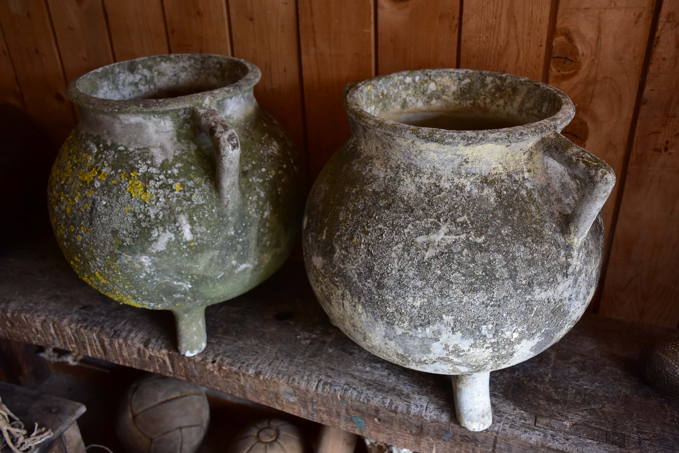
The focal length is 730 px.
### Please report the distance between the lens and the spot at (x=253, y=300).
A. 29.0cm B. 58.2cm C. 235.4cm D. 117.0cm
D

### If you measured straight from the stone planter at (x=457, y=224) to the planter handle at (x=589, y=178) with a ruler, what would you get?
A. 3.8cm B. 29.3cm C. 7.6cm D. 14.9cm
D

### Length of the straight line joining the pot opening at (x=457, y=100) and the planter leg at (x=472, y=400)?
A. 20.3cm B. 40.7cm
B

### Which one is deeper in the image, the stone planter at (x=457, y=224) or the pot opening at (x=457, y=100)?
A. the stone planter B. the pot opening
B

